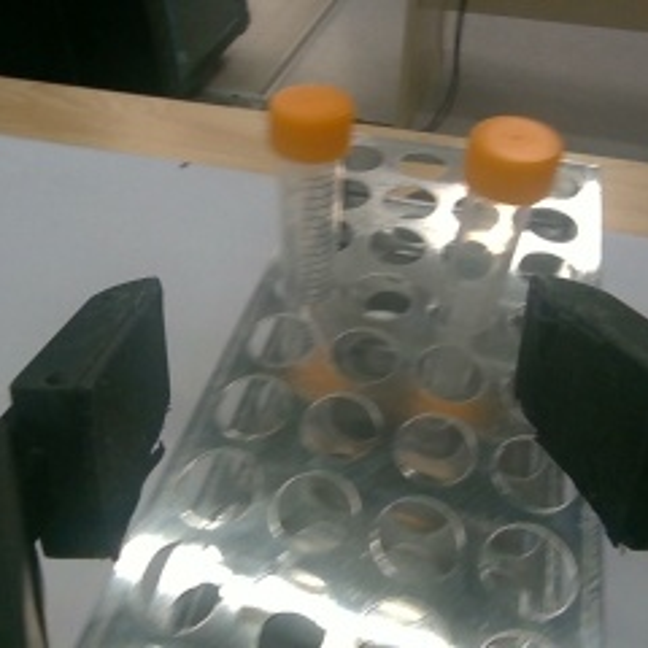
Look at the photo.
Would a 5 centimeters slot accommodate the ribbed orange screw cap at 514,149 widthwise?

yes

What is the distance between the camera and the ribbed orange screw cap at 514,149 (cm)?

Estimated at 13 centimeters.

